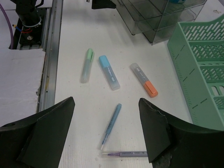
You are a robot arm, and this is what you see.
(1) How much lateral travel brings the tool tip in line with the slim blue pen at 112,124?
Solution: Right 0.6 centimetres.
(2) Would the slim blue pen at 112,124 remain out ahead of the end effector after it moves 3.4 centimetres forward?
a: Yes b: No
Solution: a
